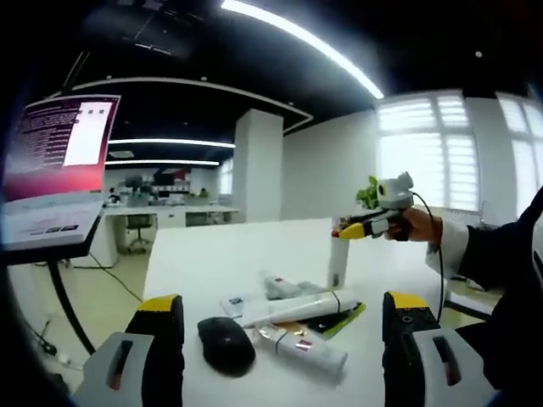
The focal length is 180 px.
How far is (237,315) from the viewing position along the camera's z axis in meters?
0.25

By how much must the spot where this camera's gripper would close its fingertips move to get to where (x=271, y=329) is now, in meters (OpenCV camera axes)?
(-0.008, 0.099, 0.075)

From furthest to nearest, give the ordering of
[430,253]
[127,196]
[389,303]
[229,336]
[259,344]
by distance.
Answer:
1. [127,196]
2. [430,253]
3. [259,344]
4. [229,336]
5. [389,303]

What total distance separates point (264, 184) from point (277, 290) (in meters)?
2.87

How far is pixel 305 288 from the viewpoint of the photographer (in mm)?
352

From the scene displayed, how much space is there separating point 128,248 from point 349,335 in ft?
11.75

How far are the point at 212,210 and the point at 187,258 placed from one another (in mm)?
2231

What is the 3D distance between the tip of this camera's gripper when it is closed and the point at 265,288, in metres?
0.25

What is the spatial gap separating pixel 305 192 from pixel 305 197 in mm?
126

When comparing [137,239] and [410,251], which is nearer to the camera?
[410,251]

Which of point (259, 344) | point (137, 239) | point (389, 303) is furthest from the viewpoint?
point (137, 239)

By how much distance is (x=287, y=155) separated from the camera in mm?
4120

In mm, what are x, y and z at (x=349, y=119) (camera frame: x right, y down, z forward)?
(1257, -1708, 2728)

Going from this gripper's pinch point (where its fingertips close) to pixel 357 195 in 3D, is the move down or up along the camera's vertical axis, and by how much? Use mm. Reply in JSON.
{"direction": "up", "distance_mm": 197}

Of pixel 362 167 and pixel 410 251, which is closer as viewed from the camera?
pixel 410 251

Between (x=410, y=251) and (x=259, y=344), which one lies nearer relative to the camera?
(x=259, y=344)

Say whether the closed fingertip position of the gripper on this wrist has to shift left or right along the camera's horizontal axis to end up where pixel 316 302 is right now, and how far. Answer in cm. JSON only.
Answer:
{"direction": "right", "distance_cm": 6.0}

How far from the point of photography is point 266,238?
0.81m

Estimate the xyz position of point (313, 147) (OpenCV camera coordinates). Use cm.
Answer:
(68.6, -135.6, 346.4)

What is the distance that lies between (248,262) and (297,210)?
3.43 m

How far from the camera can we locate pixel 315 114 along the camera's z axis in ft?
10.12

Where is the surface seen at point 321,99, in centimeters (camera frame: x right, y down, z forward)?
(70.9, -197.5, 258.6)

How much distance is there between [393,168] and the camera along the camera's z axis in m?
2.23

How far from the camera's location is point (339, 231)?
0.33 m

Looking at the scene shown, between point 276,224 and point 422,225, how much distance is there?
3.279 ft

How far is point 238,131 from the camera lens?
10.462ft

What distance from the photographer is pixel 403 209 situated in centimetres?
30.2
